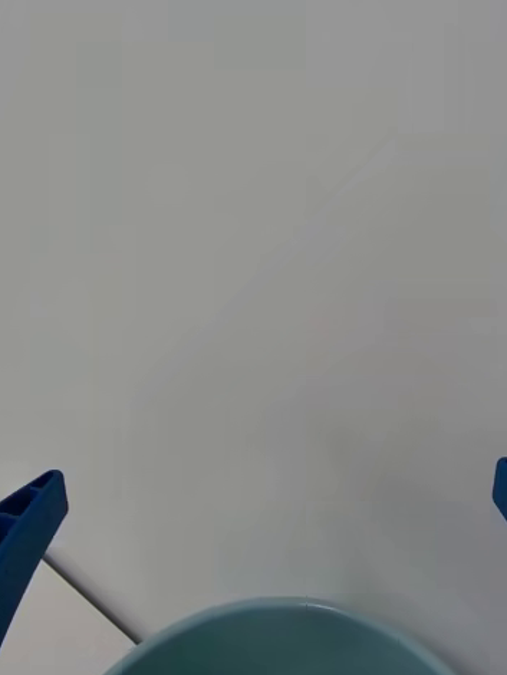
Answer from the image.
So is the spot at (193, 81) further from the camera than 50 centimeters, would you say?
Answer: No
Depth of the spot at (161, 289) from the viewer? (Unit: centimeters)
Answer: ~27.7 centimeters
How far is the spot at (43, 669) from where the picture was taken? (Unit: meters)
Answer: ~0.482 meters
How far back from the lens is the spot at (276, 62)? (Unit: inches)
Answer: ~7.2 inches
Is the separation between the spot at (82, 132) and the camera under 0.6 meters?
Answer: Yes
